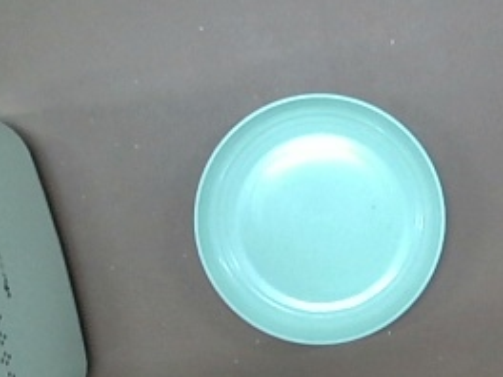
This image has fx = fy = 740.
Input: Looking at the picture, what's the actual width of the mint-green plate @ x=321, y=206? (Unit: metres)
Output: I'd say 0.198 m.
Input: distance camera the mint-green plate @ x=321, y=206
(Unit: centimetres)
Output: 59.9 cm, roughly.
